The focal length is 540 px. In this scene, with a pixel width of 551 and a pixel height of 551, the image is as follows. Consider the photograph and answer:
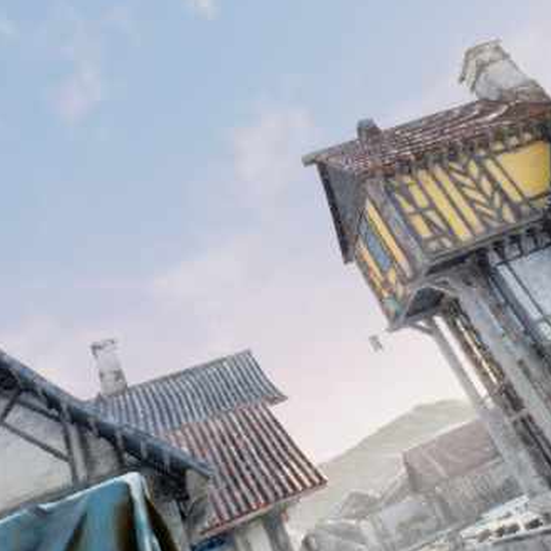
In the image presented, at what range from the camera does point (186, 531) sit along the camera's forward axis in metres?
7.40

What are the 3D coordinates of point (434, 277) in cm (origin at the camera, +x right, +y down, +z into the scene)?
(429, 3, 1430)

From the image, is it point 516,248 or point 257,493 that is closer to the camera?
point 257,493

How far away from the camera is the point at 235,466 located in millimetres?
13413

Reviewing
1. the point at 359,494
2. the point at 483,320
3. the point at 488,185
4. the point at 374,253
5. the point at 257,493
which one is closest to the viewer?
the point at 257,493

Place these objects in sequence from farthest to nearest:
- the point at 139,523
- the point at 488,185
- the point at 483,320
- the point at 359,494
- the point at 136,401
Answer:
the point at 359,494
the point at 136,401
the point at 488,185
the point at 483,320
the point at 139,523

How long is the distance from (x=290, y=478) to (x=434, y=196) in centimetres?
824

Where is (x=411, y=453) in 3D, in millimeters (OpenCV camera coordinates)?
(10791, 14006, 42590)

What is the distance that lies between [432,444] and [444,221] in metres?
33.3

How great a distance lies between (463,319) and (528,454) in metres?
4.15

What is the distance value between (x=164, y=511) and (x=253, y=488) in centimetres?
553

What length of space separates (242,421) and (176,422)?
14.5 feet

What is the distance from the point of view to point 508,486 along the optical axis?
122ft

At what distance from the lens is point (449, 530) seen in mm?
35895

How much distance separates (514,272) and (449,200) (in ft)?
8.47

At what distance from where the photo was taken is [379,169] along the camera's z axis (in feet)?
48.1

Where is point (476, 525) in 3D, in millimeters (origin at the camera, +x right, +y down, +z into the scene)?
(11455, 14143, 30585)

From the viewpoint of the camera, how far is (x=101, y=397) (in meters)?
20.2

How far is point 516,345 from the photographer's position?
532 inches

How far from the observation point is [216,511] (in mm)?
12043

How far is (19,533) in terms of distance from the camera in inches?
157

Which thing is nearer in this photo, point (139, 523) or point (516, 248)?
point (139, 523)

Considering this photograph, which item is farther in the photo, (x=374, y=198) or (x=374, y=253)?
(x=374, y=253)
